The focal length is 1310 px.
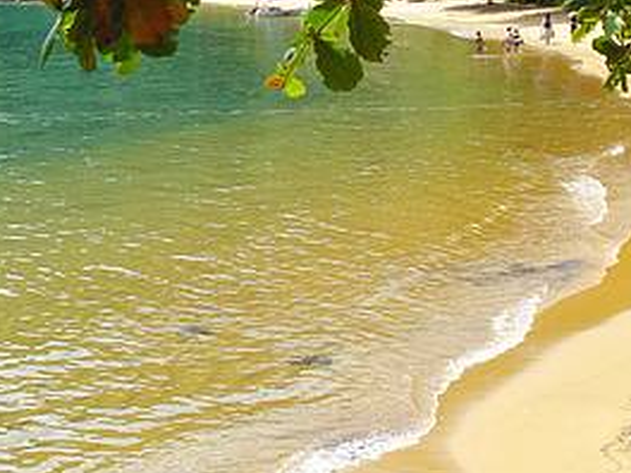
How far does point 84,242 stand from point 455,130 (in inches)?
503

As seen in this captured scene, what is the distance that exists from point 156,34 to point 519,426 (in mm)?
10105

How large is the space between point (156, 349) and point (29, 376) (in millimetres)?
1492

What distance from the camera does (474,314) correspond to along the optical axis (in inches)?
617

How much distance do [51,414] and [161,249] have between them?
22.9 feet

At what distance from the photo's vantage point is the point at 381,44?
2453 mm

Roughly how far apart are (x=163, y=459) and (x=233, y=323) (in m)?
4.10

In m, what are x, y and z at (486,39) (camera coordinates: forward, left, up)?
(53.35, -6.71, 7.84)

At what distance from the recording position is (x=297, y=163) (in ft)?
86.6

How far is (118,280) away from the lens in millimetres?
17173

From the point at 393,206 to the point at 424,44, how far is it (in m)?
30.9

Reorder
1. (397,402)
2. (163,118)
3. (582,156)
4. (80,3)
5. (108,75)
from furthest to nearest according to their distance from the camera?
1. (108,75)
2. (163,118)
3. (582,156)
4. (397,402)
5. (80,3)

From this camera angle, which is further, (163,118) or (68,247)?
(163,118)

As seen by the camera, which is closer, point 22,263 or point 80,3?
point 80,3

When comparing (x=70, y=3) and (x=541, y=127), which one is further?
(x=541, y=127)

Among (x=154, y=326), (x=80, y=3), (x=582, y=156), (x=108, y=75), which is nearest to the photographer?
(x=80, y=3)

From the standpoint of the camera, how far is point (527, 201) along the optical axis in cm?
2236

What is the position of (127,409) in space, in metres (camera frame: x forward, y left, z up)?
(12.27, 1.77, -1.63)

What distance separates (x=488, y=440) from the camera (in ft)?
37.8

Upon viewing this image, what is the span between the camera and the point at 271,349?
46.3 ft

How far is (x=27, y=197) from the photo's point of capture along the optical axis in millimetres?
23362

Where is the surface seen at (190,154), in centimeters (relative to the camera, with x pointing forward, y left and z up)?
(2783, 267, 176)

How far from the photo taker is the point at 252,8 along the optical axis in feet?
260
